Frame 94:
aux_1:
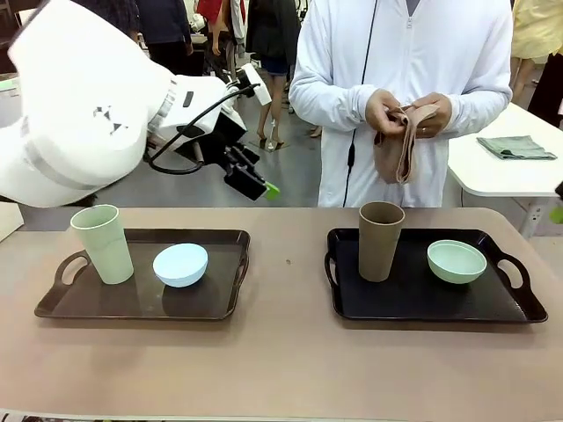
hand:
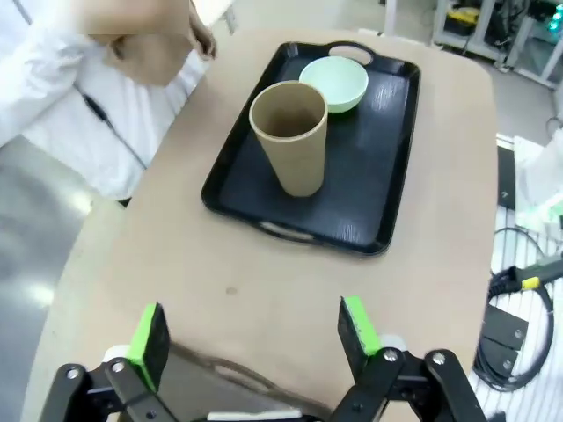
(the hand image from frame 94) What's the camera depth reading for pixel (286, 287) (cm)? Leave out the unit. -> 43.1
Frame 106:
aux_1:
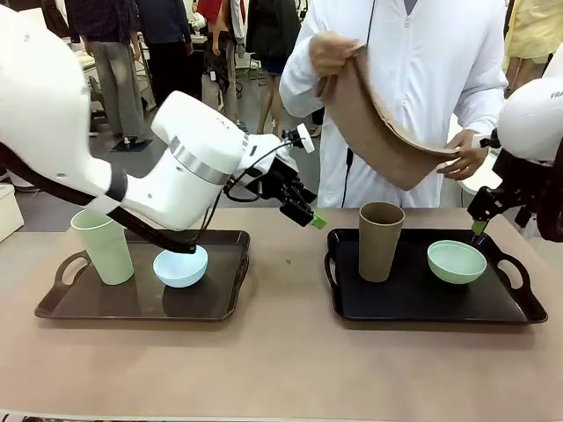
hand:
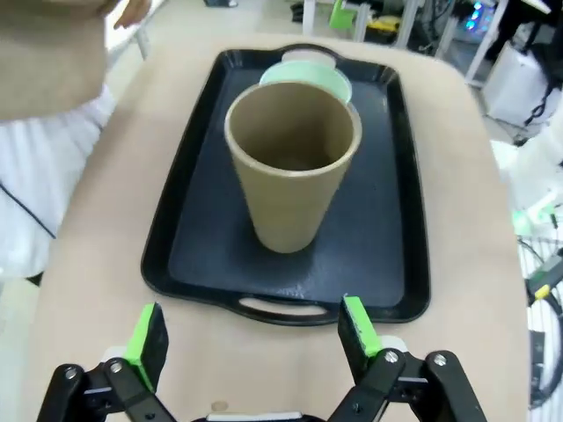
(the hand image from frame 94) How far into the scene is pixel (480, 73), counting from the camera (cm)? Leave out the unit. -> 52.9
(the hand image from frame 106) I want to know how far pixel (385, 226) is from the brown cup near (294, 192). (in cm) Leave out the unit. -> 18.8
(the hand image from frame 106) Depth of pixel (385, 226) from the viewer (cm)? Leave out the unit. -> 34.8
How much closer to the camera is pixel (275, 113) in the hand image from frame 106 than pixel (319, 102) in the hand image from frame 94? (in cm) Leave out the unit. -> 11.5
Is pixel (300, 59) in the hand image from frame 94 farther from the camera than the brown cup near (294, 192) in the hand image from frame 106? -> Yep
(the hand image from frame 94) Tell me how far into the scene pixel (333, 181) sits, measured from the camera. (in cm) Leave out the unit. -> 48.0
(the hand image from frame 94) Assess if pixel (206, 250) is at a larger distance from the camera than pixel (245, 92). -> Nope
